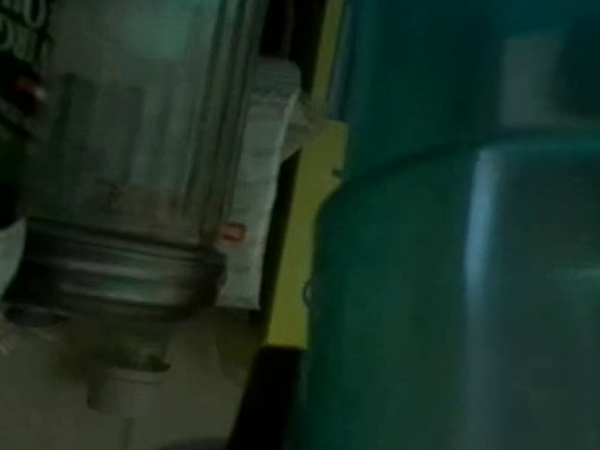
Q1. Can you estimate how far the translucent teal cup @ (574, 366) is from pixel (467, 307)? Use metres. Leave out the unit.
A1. 0.016

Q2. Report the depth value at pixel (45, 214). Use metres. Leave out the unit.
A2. 0.209

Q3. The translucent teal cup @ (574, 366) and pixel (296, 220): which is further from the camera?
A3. pixel (296, 220)

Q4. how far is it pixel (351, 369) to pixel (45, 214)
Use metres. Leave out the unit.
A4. 0.100

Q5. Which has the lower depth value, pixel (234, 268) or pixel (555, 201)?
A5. pixel (555, 201)

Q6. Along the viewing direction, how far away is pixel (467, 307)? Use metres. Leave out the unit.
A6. 0.126

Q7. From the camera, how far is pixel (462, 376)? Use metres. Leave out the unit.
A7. 0.124

